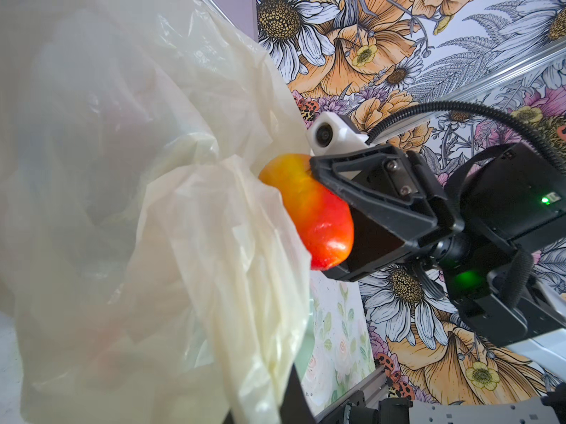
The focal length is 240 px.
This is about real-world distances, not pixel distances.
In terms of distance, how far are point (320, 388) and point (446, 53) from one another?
0.857m

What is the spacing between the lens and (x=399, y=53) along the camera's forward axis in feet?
2.152

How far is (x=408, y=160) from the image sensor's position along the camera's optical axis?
6.96 inches

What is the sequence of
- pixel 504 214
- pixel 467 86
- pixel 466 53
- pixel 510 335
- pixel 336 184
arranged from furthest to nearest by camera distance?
pixel 467 86, pixel 466 53, pixel 510 335, pixel 504 214, pixel 336 184

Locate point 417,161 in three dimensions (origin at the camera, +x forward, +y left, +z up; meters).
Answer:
(0.179, -0.098, 0.035)

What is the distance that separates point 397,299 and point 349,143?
75.0cm

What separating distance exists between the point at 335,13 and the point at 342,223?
60.2 cm

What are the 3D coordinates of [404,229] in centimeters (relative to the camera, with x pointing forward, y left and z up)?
(15.0, -7.4, -0.9)

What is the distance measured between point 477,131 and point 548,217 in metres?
0.765

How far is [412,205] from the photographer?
0.152 metres

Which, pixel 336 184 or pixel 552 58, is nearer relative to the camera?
pixel 336 184

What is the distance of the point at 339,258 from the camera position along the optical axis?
5.51 inches

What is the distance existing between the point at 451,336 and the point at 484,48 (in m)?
0.760

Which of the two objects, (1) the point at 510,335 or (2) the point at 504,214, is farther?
(1) the point at 510,335

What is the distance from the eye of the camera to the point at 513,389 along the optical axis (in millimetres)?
625

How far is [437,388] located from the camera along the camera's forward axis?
70.8 centimetres

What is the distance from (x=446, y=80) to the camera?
2.506 ft

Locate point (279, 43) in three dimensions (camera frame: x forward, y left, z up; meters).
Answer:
(0.583, 0.010, 0.394)

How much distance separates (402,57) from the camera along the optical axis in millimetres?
666

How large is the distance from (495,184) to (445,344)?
2.298 feet

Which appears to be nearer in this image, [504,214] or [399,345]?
[504,214]

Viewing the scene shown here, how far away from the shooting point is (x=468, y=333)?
69.1cm

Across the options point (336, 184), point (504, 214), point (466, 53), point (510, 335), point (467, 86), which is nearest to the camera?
point (336, 184)
